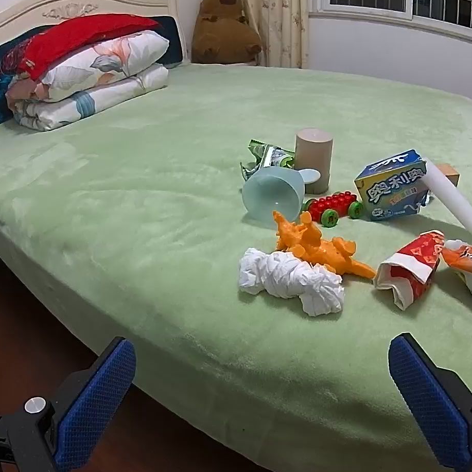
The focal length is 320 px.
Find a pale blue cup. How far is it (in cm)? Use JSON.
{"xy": [274, 188], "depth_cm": 30.9}
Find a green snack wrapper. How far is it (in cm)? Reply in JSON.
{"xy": [268, 156], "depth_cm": 39.1}
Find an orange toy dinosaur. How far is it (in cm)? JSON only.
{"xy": [300, 237], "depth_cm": 26.5}
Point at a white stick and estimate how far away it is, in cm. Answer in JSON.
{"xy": [434, 179], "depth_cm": 28.8}
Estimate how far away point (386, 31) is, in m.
1.778
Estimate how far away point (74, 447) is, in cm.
6.0
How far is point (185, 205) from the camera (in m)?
0.374
